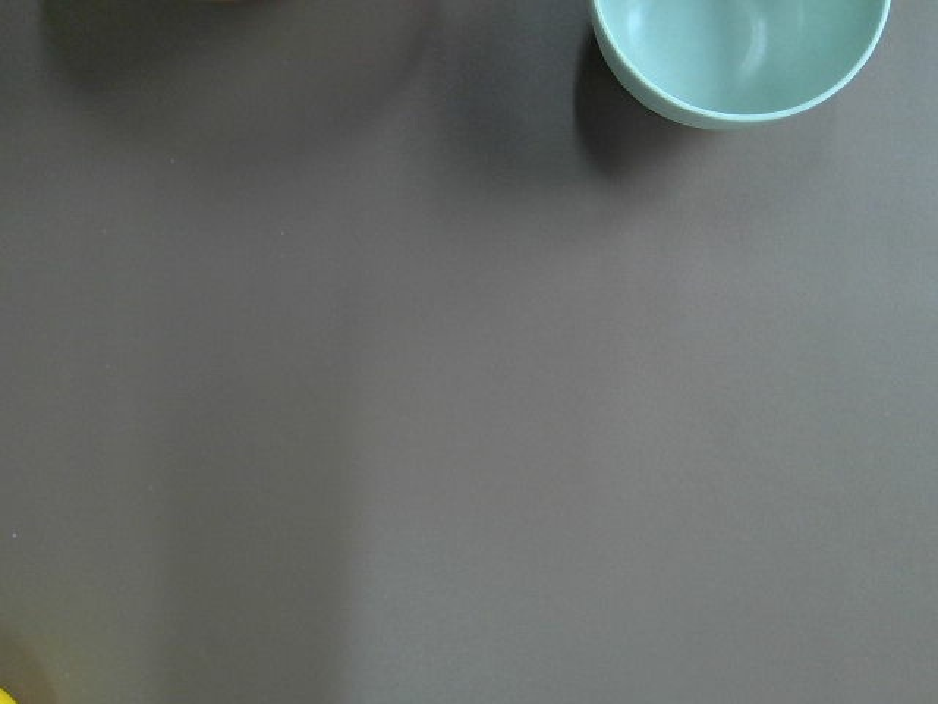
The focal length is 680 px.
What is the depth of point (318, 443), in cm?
33.7
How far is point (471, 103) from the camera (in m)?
0.345
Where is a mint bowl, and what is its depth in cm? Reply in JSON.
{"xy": [740, 50], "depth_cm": 33.9}
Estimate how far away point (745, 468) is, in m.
0.341
